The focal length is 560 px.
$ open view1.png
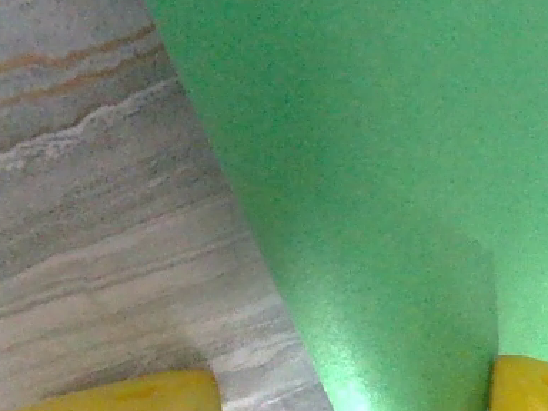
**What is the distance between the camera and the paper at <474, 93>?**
68 mm

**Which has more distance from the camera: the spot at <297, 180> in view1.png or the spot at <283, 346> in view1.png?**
The spot at <283, 346> in view1.png

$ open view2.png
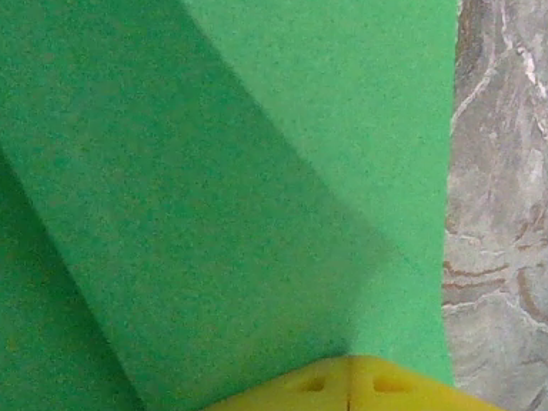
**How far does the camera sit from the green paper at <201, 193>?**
66 mm

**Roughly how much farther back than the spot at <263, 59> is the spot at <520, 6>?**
33 mm

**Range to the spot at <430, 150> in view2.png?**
91 mm

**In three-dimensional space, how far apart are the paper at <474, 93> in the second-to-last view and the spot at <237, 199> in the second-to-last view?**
35 mm

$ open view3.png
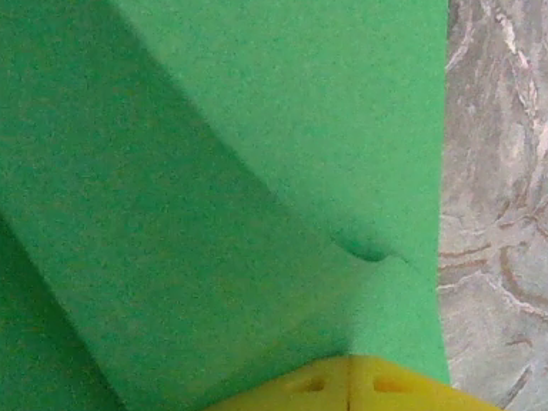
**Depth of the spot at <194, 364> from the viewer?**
72 mm

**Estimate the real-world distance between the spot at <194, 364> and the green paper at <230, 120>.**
31 mm

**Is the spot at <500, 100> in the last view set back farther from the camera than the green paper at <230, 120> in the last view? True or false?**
True

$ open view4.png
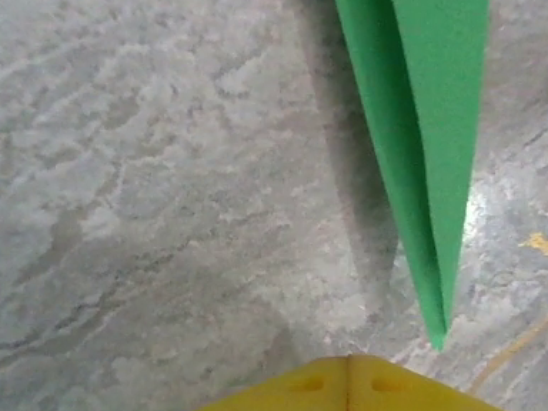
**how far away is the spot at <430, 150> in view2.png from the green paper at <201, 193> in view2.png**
43 mm

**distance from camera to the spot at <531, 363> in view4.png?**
121 mm

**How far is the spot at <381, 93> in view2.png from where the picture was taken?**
80 mm

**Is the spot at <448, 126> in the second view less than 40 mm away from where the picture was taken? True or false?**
False

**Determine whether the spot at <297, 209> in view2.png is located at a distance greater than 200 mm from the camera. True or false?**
False

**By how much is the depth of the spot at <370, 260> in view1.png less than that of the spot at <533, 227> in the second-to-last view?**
53 mm

